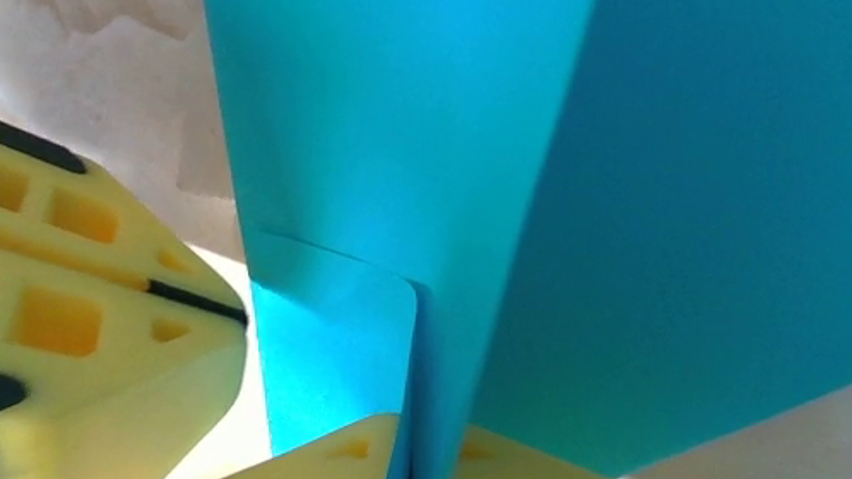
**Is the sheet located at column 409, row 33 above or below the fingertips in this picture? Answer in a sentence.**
In the picture, the sheet located at column 409, row 33 is above the fingertips.

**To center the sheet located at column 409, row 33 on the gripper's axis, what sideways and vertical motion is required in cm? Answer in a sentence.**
The lateral and vertical move bringing the gripper in line with the sheet located at column 409, row 33 is 0.0 centimetres to the left and 5.3 centimetres up.

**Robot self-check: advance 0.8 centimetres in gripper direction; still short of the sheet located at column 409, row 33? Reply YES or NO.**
YES

